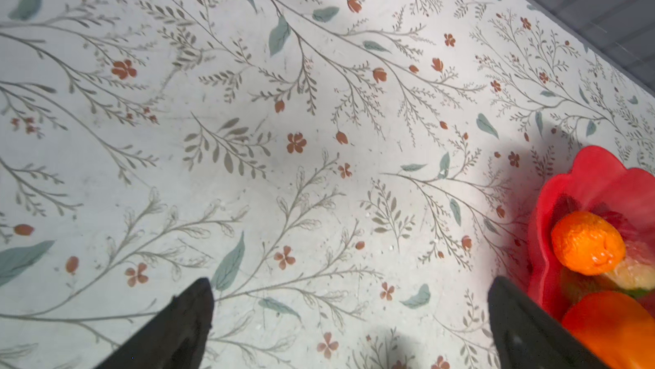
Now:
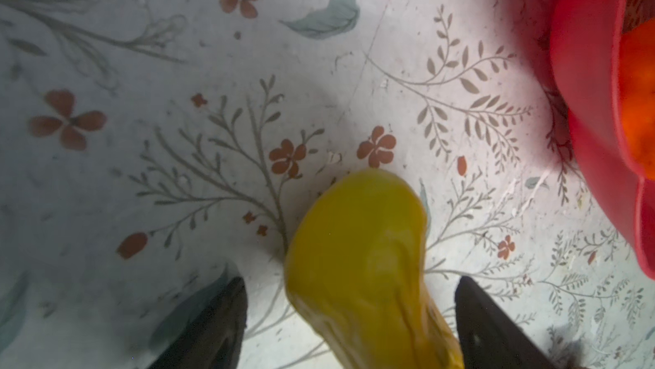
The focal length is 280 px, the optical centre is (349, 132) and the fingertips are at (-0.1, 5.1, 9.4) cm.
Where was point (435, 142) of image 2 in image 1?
[471, 368]
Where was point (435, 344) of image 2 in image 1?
out of view
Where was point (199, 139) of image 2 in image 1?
[366, 358]
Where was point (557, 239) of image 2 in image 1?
out of view
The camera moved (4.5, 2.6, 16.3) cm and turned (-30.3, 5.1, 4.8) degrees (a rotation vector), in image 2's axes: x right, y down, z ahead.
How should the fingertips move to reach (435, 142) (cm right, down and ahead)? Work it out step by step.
Same point in image 1: (471, 368)
Lens distortion: small, but non-square pixels can throw off triangulation
Estimated depth ≈ 12.4 cm
Right of the camera = (x − centre x) × depth ÷ focal length = (435 − 349) × 12.4 ÷ 280 = 3.8 cm
Down from the camera = (y − centre y) × depth ÷ focal length = (142 − 132) × 12.4 ÷ 280 = 0.4 cm
From the fingertips = (right, down, depth) − fingertips = (3.8, 0.4, 12.4) − (-0.1, 5.1, 9.4) = (3.9, -4.7, 3.0) cm
Would closing now pinch that exact spot? no
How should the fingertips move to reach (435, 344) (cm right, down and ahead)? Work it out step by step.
Same point in image 1: out of view, so can't triangulate
Estimated depth ≈ 8.8 cm
Right of the camera ≈ 2.7 cm
Down from the camera ≈ 6.2 cm
From the fingertips = (right, down, depth) − fingertips = (2.7, 6.2, 8.8) − (-0.1, 5.1, 9.4) = (2.8, 1.1, -0.6) cm
Would closing now pinch that exact spot? maybe
